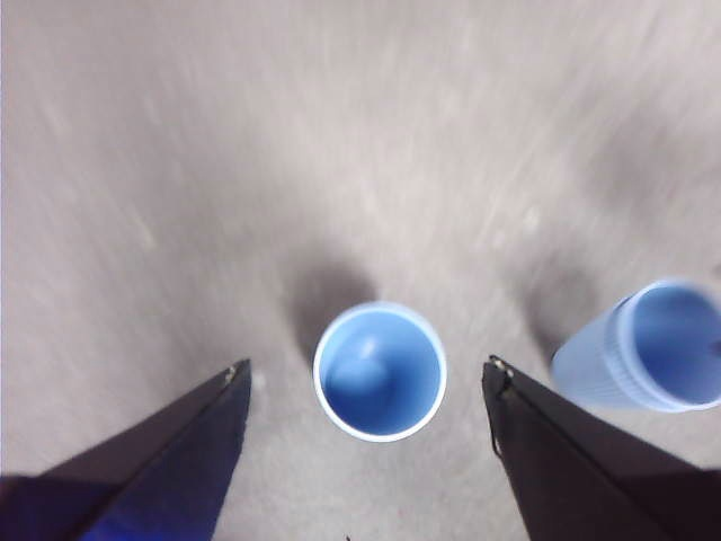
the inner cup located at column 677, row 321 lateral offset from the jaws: Right 218 millimeters
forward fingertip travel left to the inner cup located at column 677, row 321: 213 millimeters
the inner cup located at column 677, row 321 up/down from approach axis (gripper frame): Down 89 millimeters
